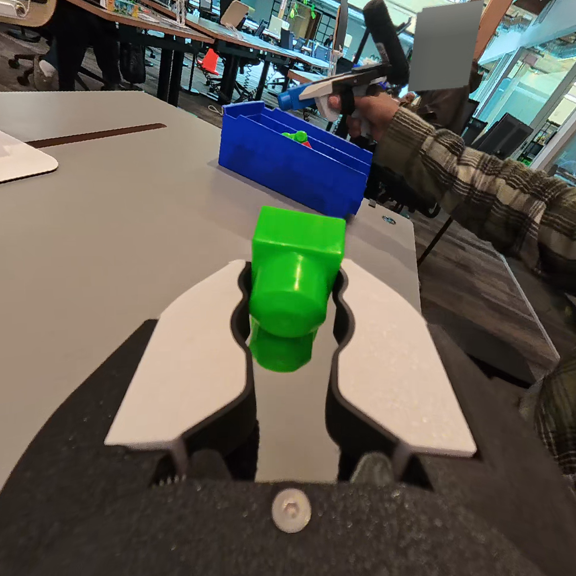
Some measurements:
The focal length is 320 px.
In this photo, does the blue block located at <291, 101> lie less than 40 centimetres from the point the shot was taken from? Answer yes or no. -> no
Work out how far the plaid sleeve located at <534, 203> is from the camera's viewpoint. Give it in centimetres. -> 47.0 centimetres
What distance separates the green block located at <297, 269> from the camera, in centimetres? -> 10.5 centimetres
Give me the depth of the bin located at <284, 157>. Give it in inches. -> 22.8 inches
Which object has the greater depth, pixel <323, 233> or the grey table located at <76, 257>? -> the grey table located at <76, 257>
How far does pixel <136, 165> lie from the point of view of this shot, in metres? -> 0.511 metres
